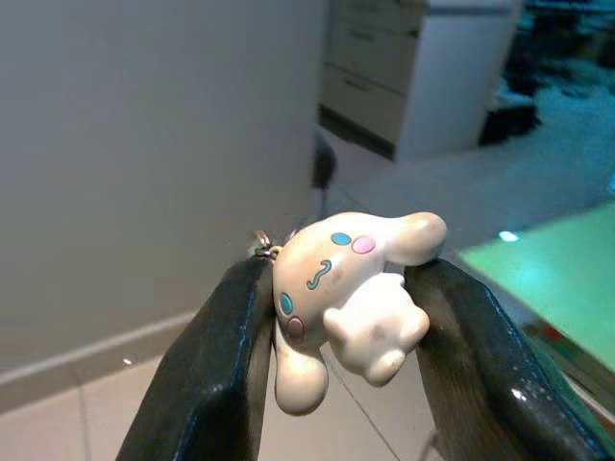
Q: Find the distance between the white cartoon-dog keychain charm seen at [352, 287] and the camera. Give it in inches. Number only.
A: 3.2
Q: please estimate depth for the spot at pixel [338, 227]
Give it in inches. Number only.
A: 3.5
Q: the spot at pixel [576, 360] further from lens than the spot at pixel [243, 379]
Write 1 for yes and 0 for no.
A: 1
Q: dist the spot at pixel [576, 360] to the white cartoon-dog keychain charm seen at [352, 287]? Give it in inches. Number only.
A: 15.0
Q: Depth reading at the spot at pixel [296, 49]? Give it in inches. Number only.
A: 31.2
